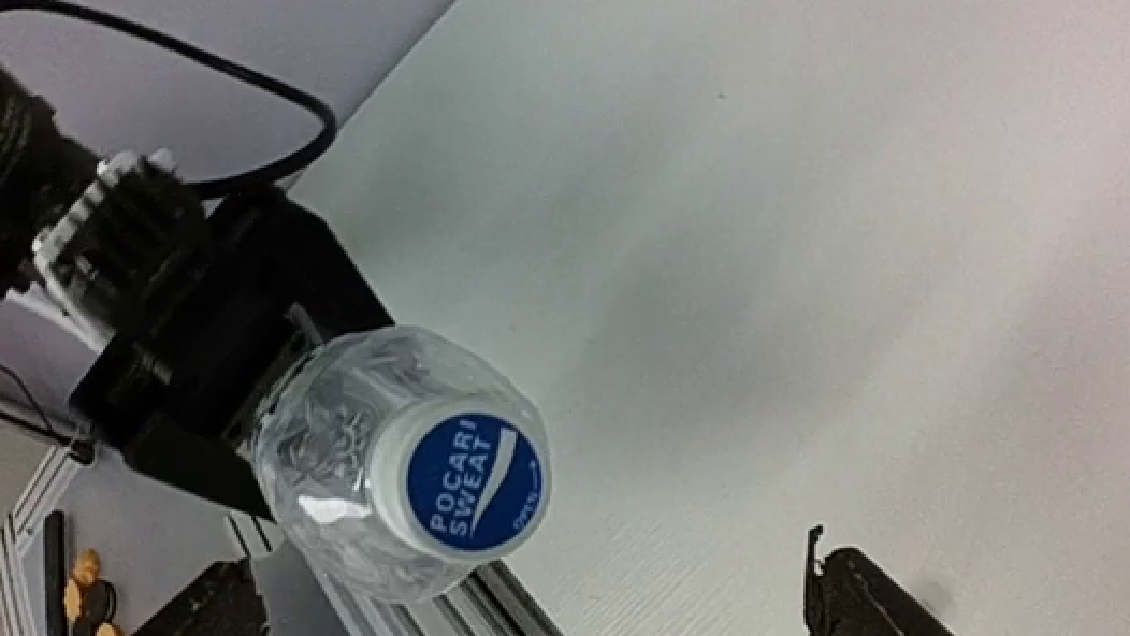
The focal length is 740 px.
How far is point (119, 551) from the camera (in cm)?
60.5
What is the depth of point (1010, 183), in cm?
37.3
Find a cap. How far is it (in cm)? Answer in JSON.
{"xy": [456, 467], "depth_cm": 12.1}
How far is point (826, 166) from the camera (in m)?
0.444
